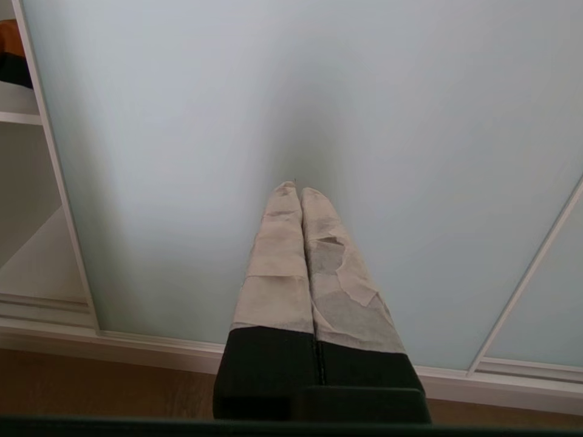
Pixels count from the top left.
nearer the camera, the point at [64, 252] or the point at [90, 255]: The point at [90, 255]
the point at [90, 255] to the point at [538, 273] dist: 830mm
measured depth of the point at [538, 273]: 729mm
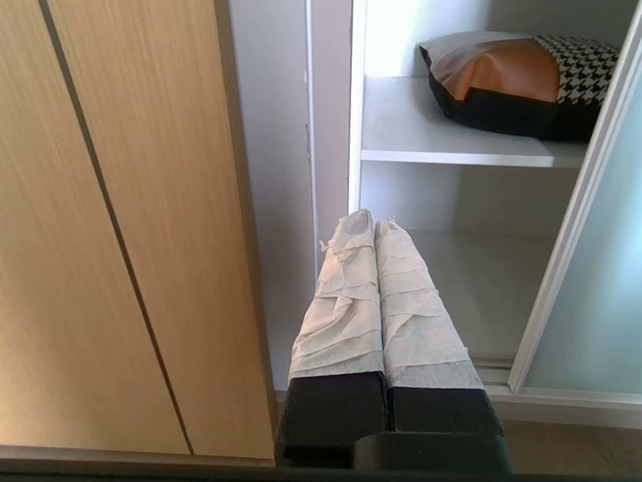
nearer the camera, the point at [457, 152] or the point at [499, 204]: The point at [457, 152]
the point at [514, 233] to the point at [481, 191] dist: 183mm
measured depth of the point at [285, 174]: 608mm
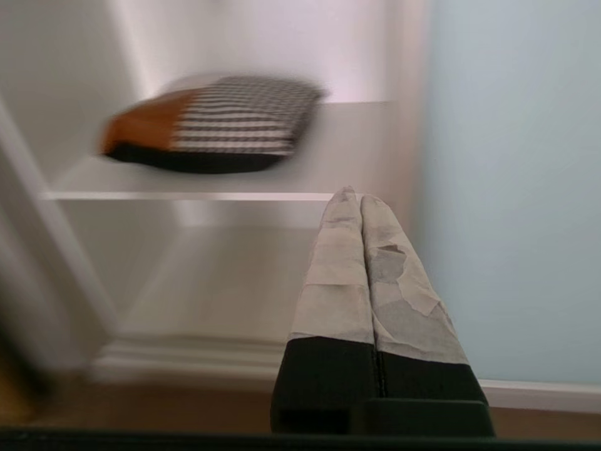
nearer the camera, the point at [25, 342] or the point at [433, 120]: The point at [433, 120]
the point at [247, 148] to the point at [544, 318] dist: 682mm
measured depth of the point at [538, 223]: 660mm
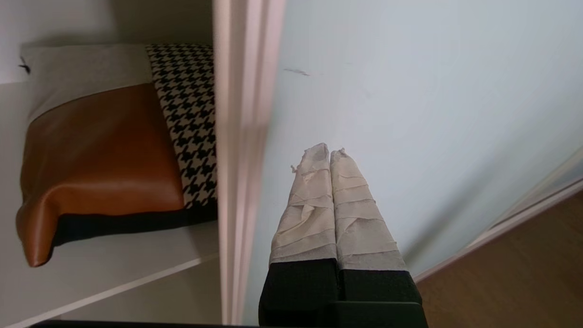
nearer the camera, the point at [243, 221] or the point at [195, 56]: The point at [243, 221]
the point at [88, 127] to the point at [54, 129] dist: 62mm
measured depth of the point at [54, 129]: 447mm
